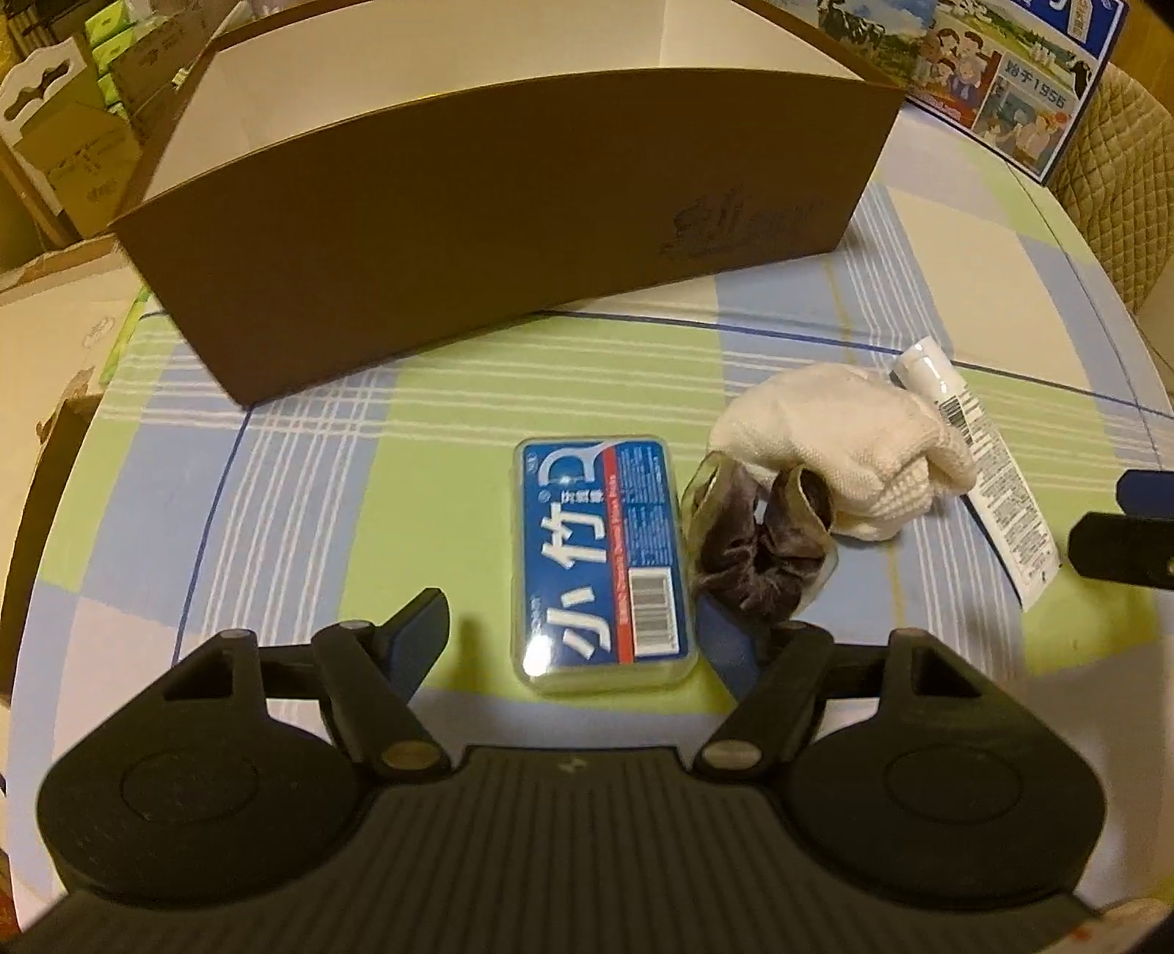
1. How long is the blue floss case in actual size, in millimeters?
82 millimetres
2. From the camera's point of view, is the brown box or the dark scrunchie farther away?
The brown box
3. Would you mind estimating how wide the blue floss case is, in millimeters?
50 millimetres
